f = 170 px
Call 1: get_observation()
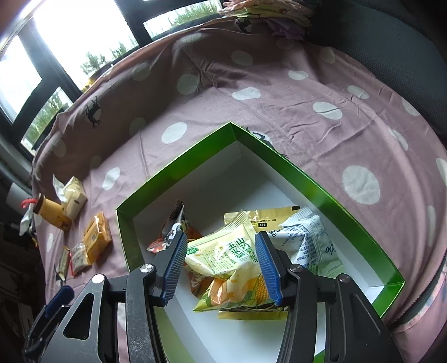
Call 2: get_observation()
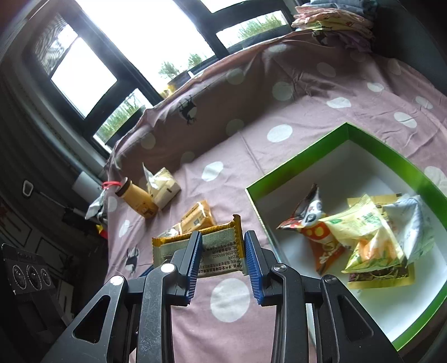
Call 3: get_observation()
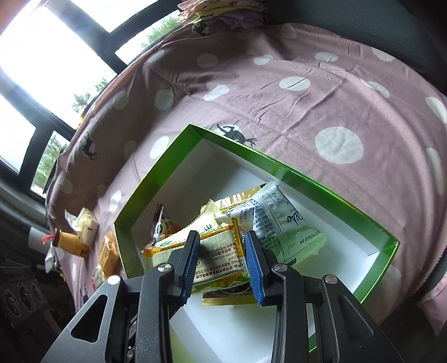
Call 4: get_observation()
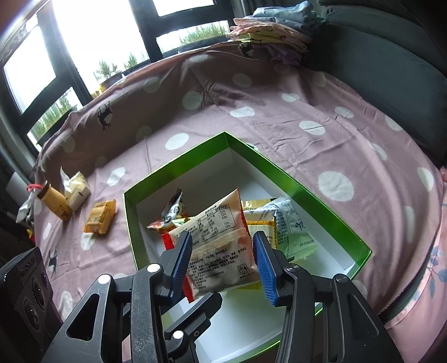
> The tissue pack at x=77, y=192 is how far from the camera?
0.372 m
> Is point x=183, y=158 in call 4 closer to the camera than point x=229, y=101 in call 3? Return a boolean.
true
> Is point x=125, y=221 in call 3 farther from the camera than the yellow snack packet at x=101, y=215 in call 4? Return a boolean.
false
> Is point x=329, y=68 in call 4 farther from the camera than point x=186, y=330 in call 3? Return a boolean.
true
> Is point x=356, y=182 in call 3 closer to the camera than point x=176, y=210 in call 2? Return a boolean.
true
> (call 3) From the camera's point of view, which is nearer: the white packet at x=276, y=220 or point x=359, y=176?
the white packet at x=276, y=220
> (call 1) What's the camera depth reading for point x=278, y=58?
0.415 m
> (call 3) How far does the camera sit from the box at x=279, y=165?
0.129 m
